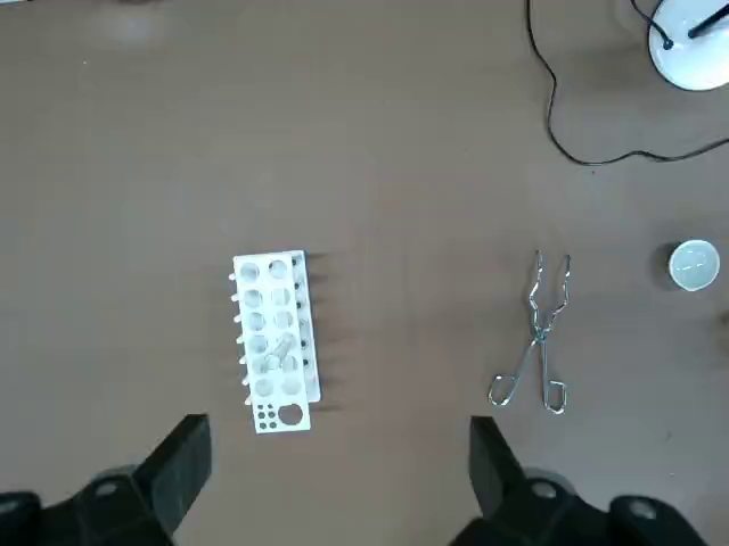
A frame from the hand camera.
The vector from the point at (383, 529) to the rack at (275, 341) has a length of 35.7 centimetres.
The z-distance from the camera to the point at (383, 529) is 66.7 centimetres.
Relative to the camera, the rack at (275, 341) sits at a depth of 54.0 centimetres.
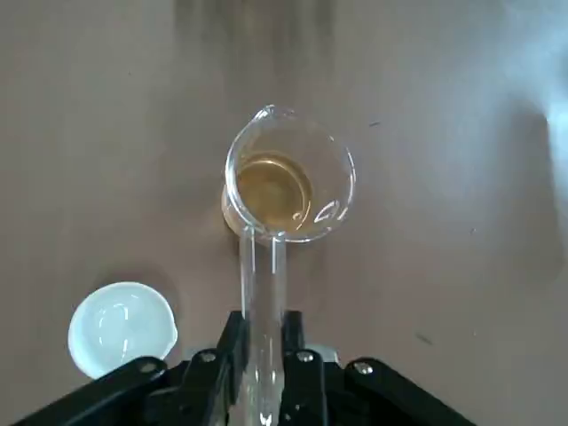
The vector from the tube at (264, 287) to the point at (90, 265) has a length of 13.0 centimetres.
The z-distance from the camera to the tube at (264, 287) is 25.4 centimetres.
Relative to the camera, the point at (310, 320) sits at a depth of 29.1 centimetres.
